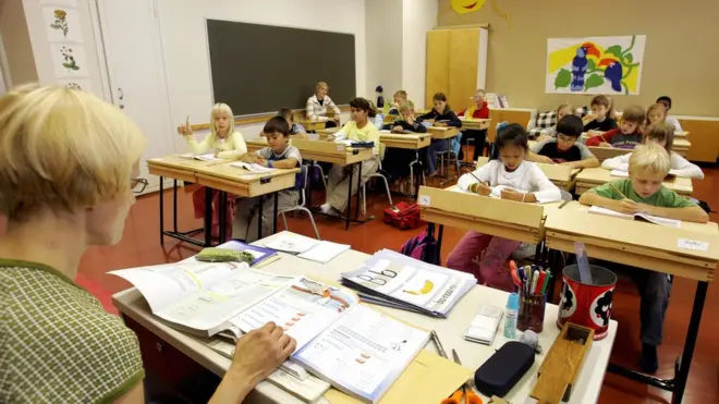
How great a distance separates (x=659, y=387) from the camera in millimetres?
1931

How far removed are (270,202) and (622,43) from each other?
7174 mm

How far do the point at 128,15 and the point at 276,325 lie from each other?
5.18 meters

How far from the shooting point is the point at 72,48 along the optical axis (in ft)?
15.3

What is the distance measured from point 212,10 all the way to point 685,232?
573cm

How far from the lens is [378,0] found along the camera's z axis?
837cm

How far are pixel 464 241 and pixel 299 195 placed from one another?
4.94ft

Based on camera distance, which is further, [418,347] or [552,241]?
[552,241]

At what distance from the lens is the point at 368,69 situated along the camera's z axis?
877 centimetres

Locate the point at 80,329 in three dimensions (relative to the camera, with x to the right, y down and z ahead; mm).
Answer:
(-385, 176, 623)

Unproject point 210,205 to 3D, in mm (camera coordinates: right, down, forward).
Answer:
(-1130, 25, 3432)

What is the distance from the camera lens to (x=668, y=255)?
5.37ft

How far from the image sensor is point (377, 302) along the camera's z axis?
123 cm

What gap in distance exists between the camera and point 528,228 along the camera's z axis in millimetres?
1978

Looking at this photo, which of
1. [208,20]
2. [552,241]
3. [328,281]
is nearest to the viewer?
[328,281]

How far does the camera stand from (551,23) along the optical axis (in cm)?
820

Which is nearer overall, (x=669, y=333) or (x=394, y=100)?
(x=669, y=333)

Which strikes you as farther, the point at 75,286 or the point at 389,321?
the point at 389,321

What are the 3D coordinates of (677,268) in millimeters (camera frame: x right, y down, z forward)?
(1154, 242, 1641)

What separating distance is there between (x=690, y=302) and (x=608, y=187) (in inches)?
45.5

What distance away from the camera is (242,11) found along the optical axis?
6.18 meters

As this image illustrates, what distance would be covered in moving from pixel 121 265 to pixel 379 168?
273 centimetres

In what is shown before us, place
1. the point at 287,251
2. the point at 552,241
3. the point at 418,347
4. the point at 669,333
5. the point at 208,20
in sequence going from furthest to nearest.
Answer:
the point at 208,20, the point at 669,333, the point at 552,241, the point at 287,251, the point at 418,347
